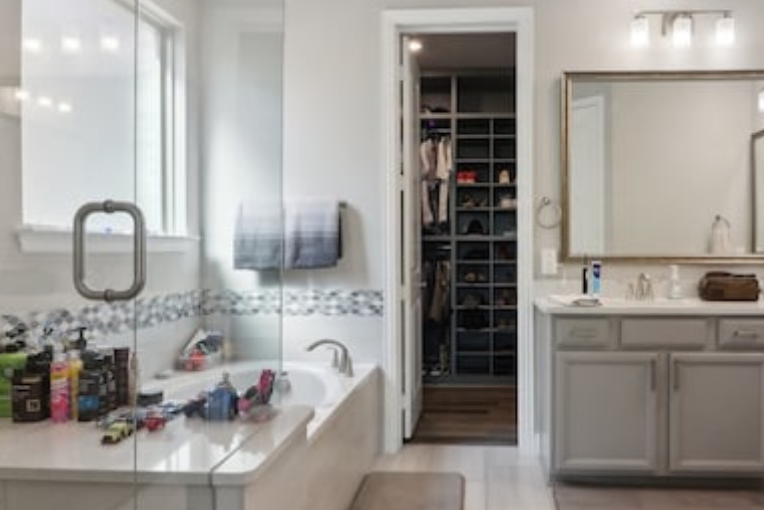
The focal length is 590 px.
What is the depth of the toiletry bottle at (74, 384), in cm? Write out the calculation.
Endpoints: (72, 349), (76, 418)
Real size: about 20.1 cm
Size in pixels = sqrt((76 - 72)^2 + (418 - 349)^2) = 69 px
Depth = focal length * real size / size in pixels = 590 * 20.1 / 69 = 171.9 cm
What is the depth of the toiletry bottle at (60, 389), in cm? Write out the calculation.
Endpoints: (60, 357), (60, 422)
Real size: about 18.7 cm
Size in pixels = 422 - 357 = 65 px
Depth = focal length * real size / size in pixels = 590 * 18.7 / 65 = 169.7 cm
